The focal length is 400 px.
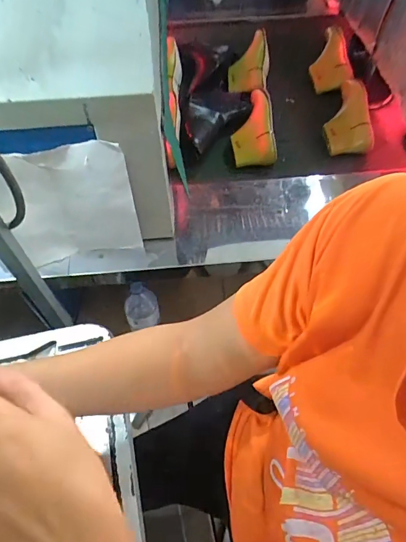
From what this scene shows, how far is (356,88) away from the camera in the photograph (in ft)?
3.536

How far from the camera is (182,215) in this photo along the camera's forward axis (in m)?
0.904

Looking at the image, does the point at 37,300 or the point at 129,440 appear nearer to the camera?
the point at 129,440

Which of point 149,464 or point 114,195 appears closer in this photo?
point 149,464

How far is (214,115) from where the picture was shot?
1040 mm

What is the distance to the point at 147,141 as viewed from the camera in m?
0.652

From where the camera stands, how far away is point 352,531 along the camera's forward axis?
1.012 feet

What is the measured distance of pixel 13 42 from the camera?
0.572 m

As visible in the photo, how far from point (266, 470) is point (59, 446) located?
311 millimetres

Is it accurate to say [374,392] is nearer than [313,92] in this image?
Yes

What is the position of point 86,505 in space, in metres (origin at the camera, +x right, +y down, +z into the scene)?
(-0.059, 0.119, 0.205)

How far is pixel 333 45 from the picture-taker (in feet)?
3.964

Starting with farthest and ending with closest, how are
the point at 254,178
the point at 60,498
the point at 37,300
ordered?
the point at 254,178 → the point at 37,300 → the point at 60,498

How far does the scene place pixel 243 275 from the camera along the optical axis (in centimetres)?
87.7

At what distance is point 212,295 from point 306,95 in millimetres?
632

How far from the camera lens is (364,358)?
285 millimetres

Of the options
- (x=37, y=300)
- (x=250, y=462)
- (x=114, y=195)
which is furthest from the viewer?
(x=37, y=300)

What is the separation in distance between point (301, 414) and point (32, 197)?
1.978 ft

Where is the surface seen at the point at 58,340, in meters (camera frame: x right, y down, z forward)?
(-0.219, 0.106, 0.614)

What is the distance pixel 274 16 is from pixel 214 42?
0.199 meters

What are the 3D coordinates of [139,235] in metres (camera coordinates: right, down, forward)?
(-0.133, -0.074, 0.843)

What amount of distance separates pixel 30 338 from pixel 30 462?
0.464 metres

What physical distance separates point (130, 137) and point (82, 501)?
1.810 ft
